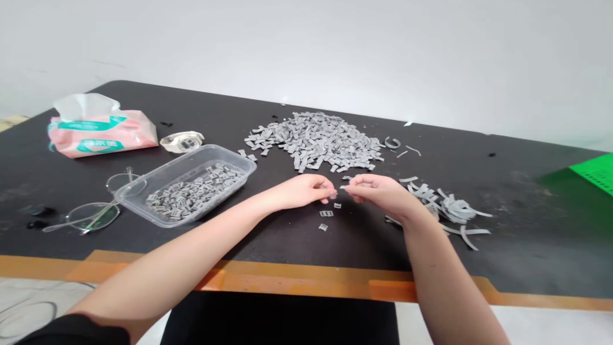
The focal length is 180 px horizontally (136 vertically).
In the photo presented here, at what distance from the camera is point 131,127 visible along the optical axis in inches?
13.33

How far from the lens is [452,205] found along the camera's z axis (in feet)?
1.22

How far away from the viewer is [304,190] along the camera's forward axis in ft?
0.86

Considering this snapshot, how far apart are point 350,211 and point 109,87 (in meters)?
0.69

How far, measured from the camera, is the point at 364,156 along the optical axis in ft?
1.45

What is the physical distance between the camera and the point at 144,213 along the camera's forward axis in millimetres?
236

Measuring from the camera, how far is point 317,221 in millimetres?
315

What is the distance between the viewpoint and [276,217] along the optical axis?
312 millimetres

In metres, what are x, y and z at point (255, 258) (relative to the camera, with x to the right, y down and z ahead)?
(-0.075, 0.167, 0.263)

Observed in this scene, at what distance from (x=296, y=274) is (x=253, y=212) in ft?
0.45

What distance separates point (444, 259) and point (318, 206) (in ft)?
0.65

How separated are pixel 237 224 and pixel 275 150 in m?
0.25

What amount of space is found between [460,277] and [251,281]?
0.879 ft

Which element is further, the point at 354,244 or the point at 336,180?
the point at 336,180

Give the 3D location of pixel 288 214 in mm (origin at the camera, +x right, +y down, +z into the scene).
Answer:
(-32, 98, 319)

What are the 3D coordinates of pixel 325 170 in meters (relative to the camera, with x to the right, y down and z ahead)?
(0.041, -0.006, 0.402)

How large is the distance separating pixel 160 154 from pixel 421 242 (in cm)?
50.3

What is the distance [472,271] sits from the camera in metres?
0.30

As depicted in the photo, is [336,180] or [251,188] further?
[336,180]

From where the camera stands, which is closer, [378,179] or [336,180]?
[378,179]

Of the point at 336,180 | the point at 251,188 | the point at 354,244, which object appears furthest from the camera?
the point at 336,180

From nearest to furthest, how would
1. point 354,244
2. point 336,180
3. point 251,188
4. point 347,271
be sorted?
point 347,271
point 354,244
point 251,188
point 336,180

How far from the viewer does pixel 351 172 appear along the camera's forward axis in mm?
412
